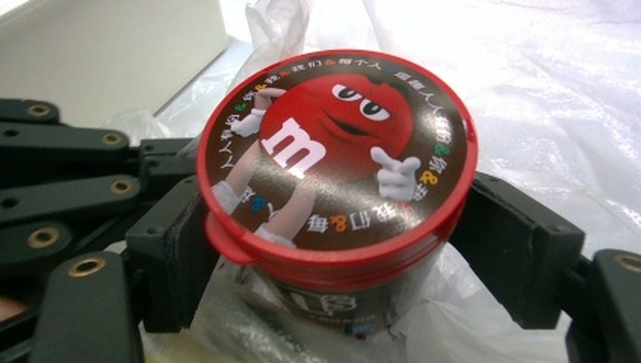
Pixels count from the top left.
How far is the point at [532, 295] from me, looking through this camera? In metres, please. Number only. 0.068
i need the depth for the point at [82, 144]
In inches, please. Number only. 3.9
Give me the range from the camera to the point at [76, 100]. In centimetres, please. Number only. 15.0
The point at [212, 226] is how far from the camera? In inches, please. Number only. 2.5
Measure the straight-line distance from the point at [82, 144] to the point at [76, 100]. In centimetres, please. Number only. 7.2
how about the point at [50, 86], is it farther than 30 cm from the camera No
